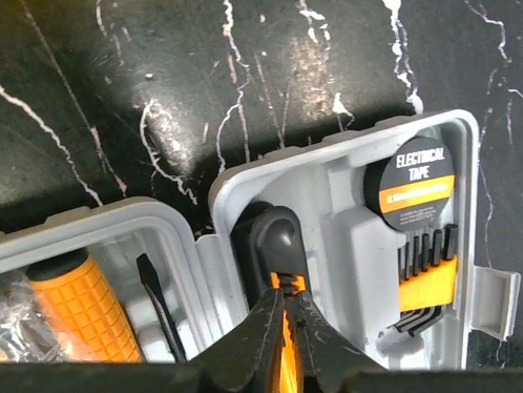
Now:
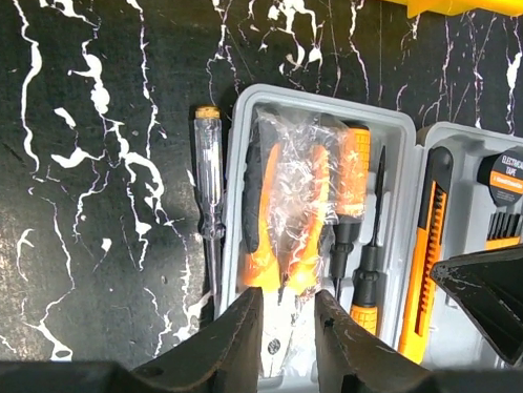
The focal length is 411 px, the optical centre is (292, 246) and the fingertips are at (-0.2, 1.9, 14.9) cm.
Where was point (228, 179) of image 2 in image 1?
out of view
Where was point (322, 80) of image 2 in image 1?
out of view
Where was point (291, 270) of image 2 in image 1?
out of view
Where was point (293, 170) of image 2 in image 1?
out of view
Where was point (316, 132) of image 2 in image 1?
out of view
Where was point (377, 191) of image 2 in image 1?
[164, 325]
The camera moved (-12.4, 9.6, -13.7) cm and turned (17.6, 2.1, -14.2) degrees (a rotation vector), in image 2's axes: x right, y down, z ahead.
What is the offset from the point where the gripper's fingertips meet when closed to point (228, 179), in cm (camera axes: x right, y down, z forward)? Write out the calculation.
Match in image 1: out of view, so can't triangulate
Estimated depth ≈ 22.2 cm
Right of the camera = (x - centre x) * depth / focal length = (228 - 292) * 22.2 / 411 = -3.5 cm
Down from the camera = (y - centre y) * depth / focal length = (179 - 246) * 22.2 / 411 = -3.6 cm
From the fingertips = (right, down, depth) - fingertips = (-3.5, -3.6, 22.2) - (-0.2, 1.9, 14.9) = (-3.3, -5.5, 7.3) cm
Between the fingers? no
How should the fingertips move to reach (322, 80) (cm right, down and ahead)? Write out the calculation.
Match in image 1: out of view, so can't triangulate
Estimated depth ≈ 25.7 cm
Right of the camera = (x - centre x) * depth / focal length = (322 - 292) * 25.7 / 411 = 1.9 cm
Down from the camera = (y - centre y) * depth / focal length = (80 - 246) * 25.7 / 411 = -10.4 cm
From the fingertips = (right, down, depth) - fingertips = (1.9, -10.4, 25.7) - (-0.2, 1.9, 14.9) = (2.1, -12.3, 10.8) cm
Between the fingers? no
